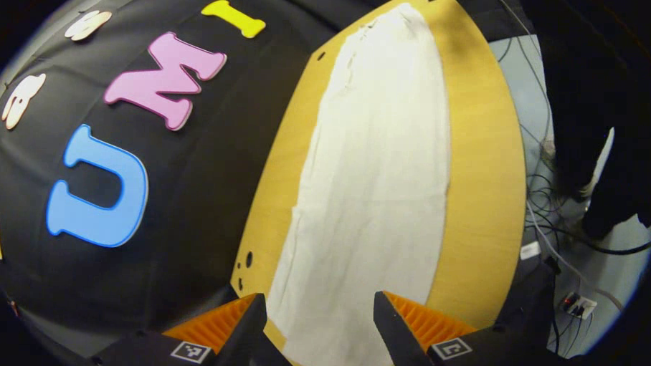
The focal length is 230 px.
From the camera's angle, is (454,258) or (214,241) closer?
(454,258)

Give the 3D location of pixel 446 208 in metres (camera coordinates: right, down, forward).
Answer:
(0.138, 0.031, 0.235)

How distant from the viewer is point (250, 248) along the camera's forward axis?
0.674 m

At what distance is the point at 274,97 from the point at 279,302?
78.1cm

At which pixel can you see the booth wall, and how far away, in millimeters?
(202, 168), 628 millimeters

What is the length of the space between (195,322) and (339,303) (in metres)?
0.258

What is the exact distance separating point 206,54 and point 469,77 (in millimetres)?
789

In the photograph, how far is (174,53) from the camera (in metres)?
0.531

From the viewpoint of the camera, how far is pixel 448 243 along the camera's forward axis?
0.216 m

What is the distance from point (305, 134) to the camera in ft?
2.141

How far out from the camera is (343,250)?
1.106 ft

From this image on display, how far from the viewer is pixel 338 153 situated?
456 millimetres

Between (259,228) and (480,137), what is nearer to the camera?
(480,137)

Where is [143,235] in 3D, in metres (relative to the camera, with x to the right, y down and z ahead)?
(-0.510, 0.161, 0.478)

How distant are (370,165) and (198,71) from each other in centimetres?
66.2

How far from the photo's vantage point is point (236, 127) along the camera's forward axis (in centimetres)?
70.9

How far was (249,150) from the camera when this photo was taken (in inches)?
29.83

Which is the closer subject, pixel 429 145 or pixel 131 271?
pixel 429 145
